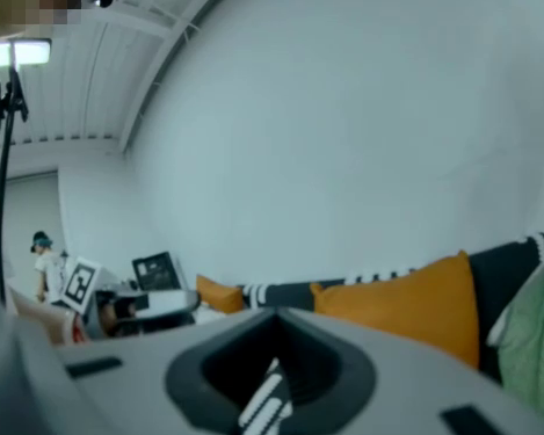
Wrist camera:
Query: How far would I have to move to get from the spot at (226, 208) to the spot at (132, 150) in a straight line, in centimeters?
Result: 224.8 cm.
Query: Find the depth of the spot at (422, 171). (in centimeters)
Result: 47.5 cm.
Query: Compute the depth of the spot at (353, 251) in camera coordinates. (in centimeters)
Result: 65.3 cm.
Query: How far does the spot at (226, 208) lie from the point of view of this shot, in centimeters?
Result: 105.1 cm.
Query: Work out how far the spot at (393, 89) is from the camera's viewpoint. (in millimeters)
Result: 473 mm.
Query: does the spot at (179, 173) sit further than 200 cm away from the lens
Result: Nope.
